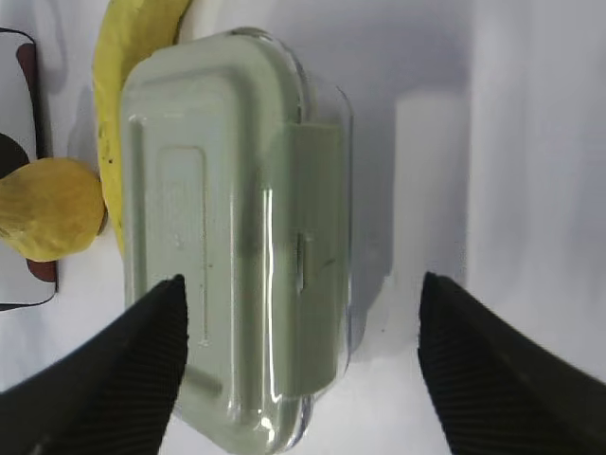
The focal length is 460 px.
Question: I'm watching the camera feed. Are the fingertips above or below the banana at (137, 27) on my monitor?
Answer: below

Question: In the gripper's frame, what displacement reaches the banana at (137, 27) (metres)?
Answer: 0.082 metres to the left, 0.059 metres up and 0.166 metres forward

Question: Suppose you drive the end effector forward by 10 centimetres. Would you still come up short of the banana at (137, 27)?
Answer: yes

